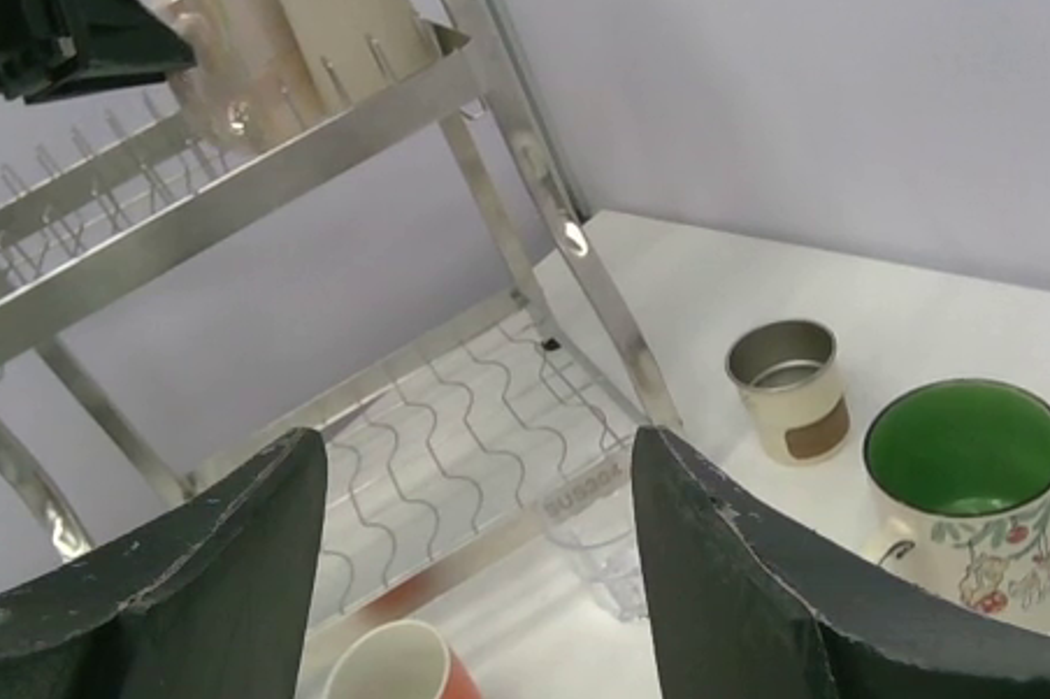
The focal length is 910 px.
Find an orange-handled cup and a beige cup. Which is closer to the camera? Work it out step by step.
Orange-handled cup: pixel (410, 686), depth ≈ 56.1 cm
Beige cup: pixel (781, 365), depth ≈ 67.3 cm
Comparison: 56.1 < 67.3
Answer: orange-handled cup
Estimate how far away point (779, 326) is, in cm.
66.8
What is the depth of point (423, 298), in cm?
104.1
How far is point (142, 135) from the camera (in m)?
0.699
